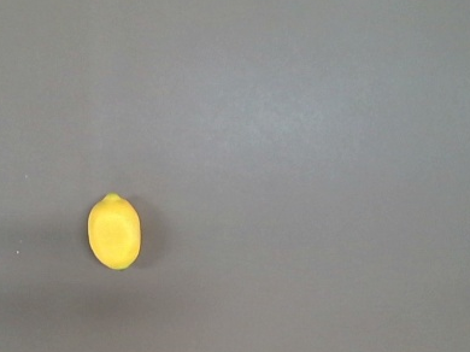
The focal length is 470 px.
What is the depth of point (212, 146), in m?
0.568
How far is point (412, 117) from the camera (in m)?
0.557
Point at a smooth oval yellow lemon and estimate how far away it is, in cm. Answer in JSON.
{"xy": [112, 221], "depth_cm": 53.9}
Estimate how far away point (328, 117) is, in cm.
55.9
